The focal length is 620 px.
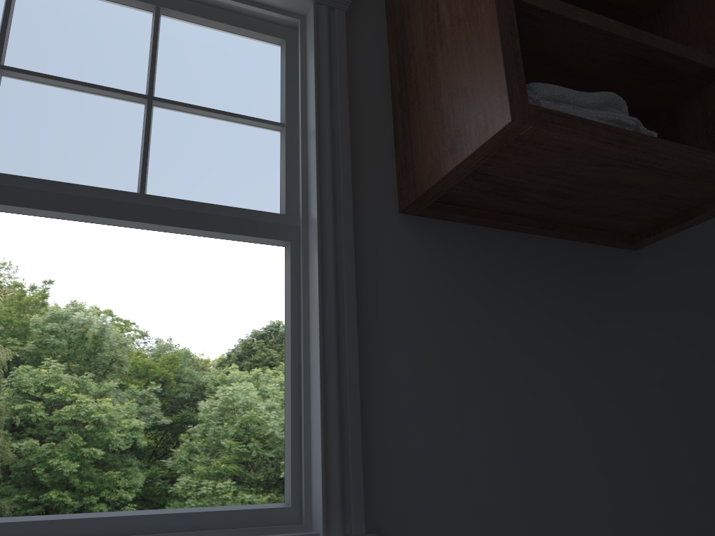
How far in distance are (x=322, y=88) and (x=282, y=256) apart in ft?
44.8

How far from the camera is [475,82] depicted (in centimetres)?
103

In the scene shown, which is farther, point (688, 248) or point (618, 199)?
point (688, 248)

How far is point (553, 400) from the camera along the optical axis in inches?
48.9

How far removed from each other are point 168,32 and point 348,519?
9.24 ft

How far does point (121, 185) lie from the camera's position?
2.77m

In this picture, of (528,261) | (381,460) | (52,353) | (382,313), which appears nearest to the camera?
(381,460)

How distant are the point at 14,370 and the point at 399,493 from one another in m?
13.0

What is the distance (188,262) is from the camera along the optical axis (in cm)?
1422

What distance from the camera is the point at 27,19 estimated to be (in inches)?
112

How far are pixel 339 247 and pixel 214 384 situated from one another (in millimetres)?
12734

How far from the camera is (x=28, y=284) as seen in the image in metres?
12.8

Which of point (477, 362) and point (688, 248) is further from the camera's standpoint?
point (688, 248)

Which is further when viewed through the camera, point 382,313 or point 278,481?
point 278,481

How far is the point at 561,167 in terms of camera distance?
3.65ft

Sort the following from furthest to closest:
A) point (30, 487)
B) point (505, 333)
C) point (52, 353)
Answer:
point (52, 353)
point (30, 487)
point (505, 333)

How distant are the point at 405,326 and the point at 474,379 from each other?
0.56 ft

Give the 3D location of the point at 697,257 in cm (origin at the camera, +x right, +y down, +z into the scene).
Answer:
(87, -3, 158)

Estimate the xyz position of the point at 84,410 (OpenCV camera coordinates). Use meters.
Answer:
(-5.40, 2.82, 12.24)

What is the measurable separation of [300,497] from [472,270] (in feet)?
1.82

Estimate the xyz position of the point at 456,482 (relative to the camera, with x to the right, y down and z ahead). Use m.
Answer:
(0.18, 0.38, 1.10)

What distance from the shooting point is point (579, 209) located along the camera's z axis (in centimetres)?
129

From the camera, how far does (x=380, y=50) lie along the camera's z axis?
4.42ft
